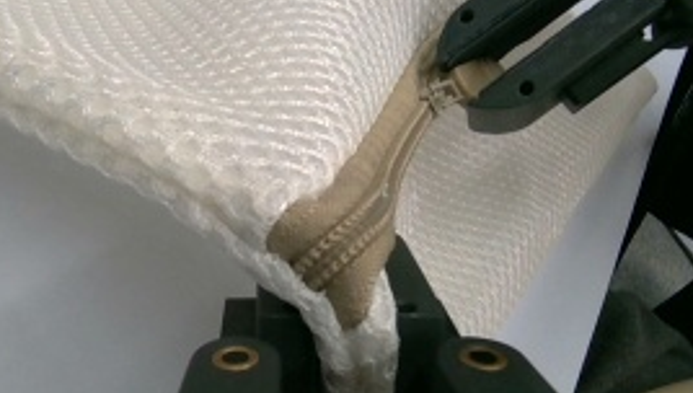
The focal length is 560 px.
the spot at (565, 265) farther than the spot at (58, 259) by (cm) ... 7.8
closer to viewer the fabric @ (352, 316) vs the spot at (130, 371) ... fabric @ (352, 316)
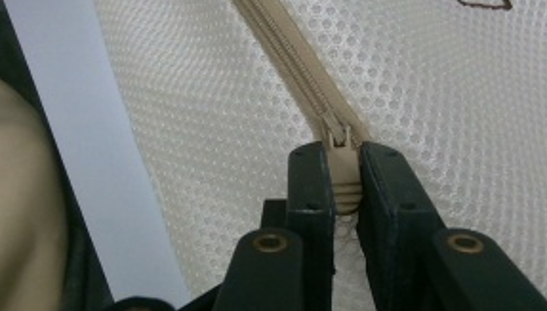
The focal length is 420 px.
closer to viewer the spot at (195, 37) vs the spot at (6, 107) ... spot at (195, 37)
